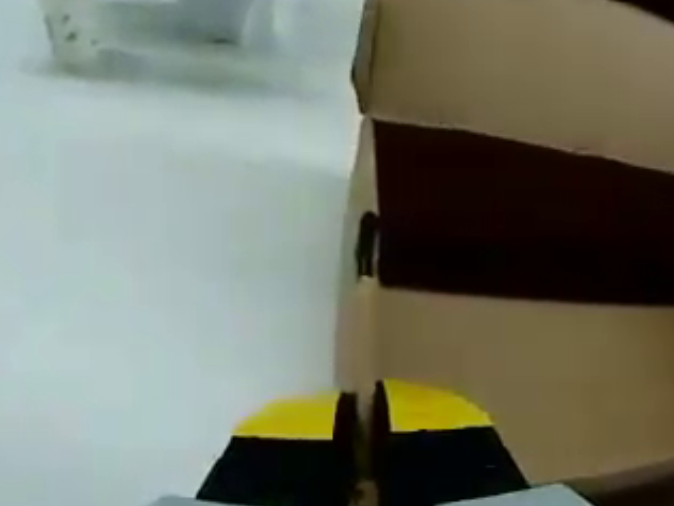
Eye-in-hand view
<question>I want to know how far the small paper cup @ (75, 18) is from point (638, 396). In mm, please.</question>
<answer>It's about 534 millimeters.</answer>
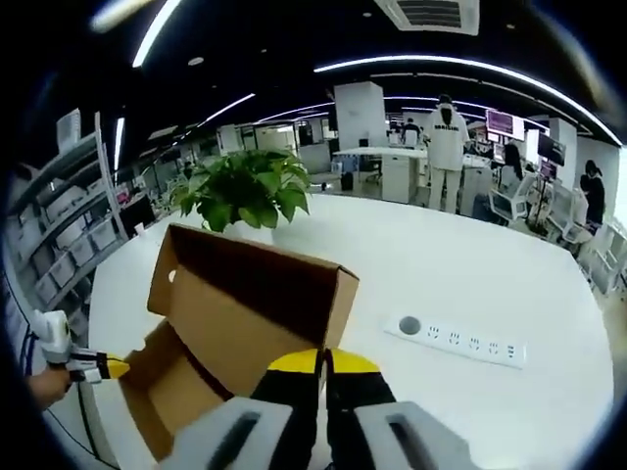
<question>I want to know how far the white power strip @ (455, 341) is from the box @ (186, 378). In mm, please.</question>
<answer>It's about 468 millimeters.</answer>
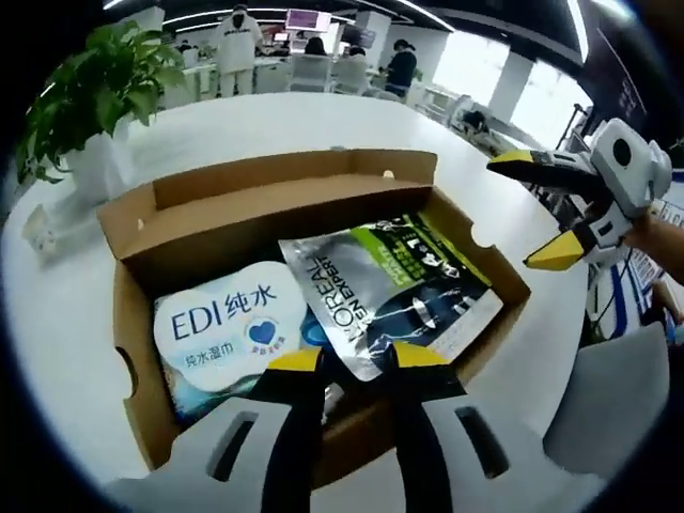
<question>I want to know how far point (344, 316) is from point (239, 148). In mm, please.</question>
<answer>It's about 391 millimeters.</answer>
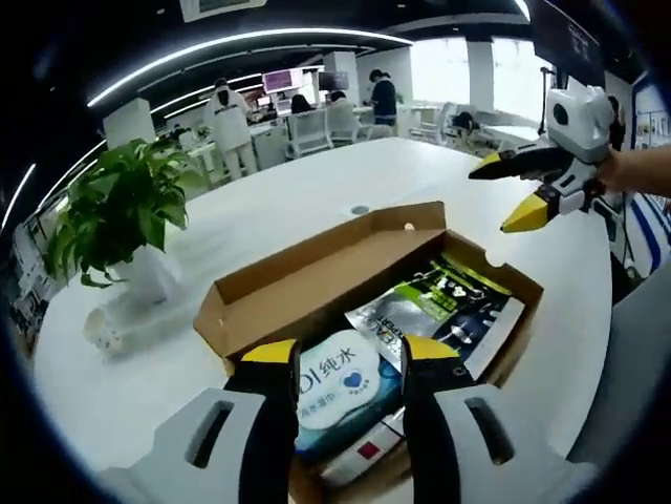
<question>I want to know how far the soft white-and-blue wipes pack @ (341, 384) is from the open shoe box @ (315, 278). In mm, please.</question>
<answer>It's about 149 millimeters.</answer>
